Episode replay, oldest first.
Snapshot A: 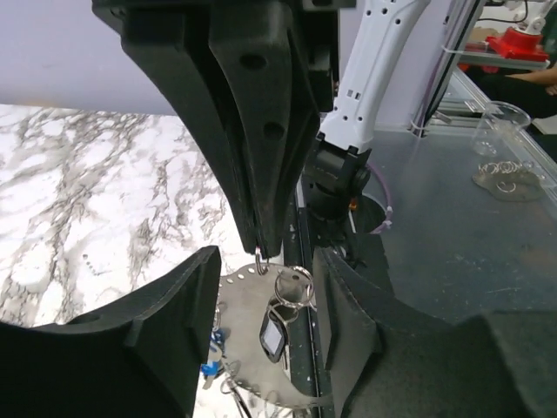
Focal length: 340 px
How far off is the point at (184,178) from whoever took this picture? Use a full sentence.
The estimated depth of the point at (184,178) from the camera is 59.0 cm.
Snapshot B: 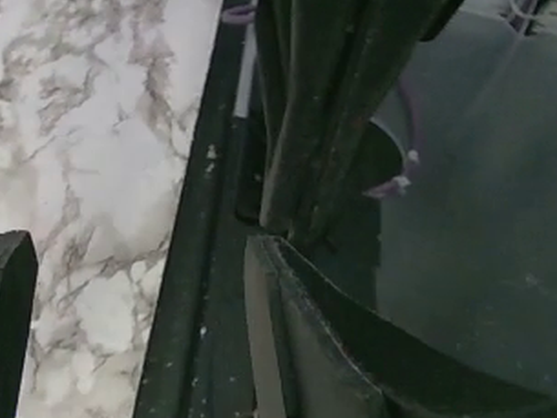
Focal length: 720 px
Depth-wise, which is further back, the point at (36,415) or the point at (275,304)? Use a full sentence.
Out of the point at (36,415) and the point at (275,304), the one further from the camera is the point at (36,415).
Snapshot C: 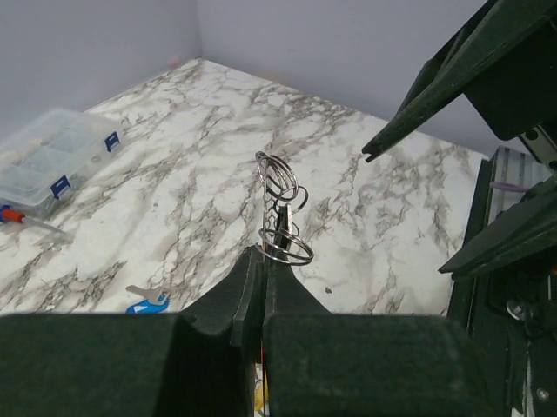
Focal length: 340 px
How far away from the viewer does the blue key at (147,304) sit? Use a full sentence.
Seen from the camera, the blue key at (147,304) lies at a depth of 38.9 cm.
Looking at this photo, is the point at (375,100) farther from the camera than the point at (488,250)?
yes
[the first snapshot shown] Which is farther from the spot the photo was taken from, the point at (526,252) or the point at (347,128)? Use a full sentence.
Checking the point at (526,252) against the point at (347,128), the farther from the camera turns out to be the point at (526,252).
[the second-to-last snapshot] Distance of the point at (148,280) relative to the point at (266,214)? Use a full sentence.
Measured in 3D, the distance from the point at (266,214) to the point at (148,280) is 28.6 cm.
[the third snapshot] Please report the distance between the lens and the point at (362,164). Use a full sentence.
In camera coordinates, the point at (362,164) has a depth of 61.5 cm.
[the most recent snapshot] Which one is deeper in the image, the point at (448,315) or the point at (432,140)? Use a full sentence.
Between the point at (432,140) and the point at (448,315), the greater distance from the camera belongs to the point at (432,140).
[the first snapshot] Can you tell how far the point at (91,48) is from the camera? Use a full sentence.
The depth of the point at (91,48) is 64.2 cm.
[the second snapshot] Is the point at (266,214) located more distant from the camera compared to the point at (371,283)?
no
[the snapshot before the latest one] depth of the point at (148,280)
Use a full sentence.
In camera coordinates, the point at (148,280) has a depth of 48.4 cm.
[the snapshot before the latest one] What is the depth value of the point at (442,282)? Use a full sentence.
The depth of the point at (442,282) is 56.2 cm.
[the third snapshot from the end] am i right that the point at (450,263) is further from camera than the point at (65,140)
no
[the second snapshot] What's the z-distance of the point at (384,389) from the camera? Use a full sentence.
The distance from the camera to the point at (384,389) comes out to 7.4 cm.
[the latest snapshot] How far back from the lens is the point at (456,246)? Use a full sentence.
From where the picture was taken, the point at (456,246) is about 49.5 cm away.
